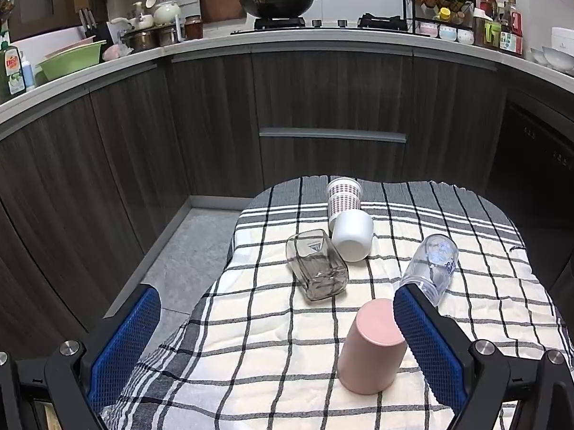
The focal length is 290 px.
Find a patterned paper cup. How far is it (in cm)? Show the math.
Location: (343, 195)
Edges: (328, 205), (360, 203)
Apparent size = √((360 − 328)² + (205 − 203)²) = 32 px
Physical size ≈ 5.9 cm
Depth = focal length × physical size ÷ apparent size = 290 × 5.9 ÷ 32 = 53.5 cm
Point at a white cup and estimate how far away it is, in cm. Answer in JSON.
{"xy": [353, 235], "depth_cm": 42.7}
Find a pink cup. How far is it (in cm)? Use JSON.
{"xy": [371, 348], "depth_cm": 23.3}
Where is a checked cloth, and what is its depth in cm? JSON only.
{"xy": [280, 381], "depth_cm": 29.8}
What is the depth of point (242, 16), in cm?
135.3
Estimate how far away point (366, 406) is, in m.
0.26
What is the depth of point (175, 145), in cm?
122.3
